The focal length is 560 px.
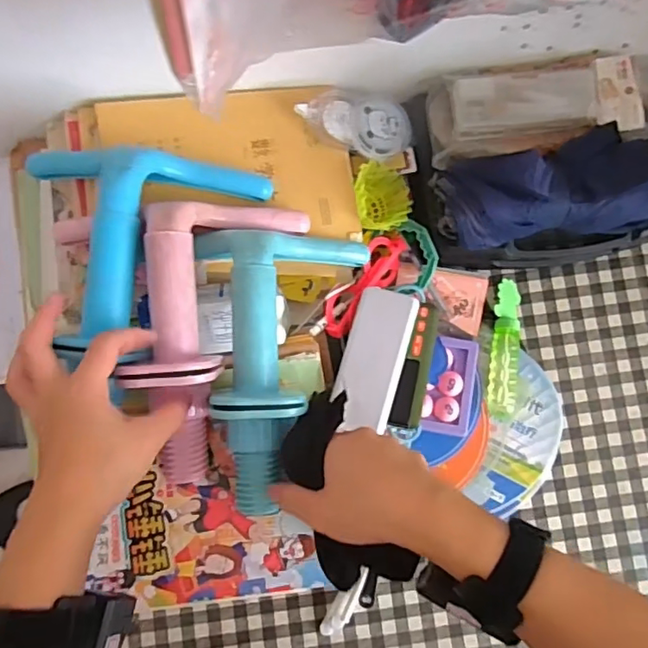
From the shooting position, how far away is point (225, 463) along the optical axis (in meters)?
0.455

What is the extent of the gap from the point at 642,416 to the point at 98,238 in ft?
1.732

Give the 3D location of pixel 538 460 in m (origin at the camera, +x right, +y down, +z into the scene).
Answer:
(0.213, 0.136, 0.544)

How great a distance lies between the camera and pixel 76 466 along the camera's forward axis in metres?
0.328

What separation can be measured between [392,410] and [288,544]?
0.139 metres

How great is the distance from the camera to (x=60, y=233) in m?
0.500

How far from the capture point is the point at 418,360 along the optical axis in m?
0.491

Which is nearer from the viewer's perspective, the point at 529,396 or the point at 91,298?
the point at 91,298

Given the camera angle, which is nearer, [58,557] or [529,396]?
[58,557]

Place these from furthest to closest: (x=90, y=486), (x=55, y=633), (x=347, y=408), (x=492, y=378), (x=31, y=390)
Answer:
(x=492, y=378) → (x=347, y=408) → (x=31, y=390) → (x=90, y=486) → (x=55, y=633)

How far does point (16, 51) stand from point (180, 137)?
3.324 feet

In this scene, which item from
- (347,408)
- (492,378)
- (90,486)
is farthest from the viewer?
(492,378)

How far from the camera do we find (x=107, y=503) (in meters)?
0.334

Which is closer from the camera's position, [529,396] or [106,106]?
[106,106]

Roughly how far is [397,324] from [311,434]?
146mm

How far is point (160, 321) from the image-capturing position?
42.0 centimetres

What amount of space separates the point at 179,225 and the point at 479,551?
310 millimetres

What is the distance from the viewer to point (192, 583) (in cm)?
43.8

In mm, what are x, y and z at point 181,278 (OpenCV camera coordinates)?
(-105, -33, 426)

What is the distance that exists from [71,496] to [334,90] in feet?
1.272

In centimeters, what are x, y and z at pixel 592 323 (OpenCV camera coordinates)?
(27.9, 0.0, 57.4)

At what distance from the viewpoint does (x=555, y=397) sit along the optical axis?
0.551 m

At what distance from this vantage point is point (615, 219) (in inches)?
19.40
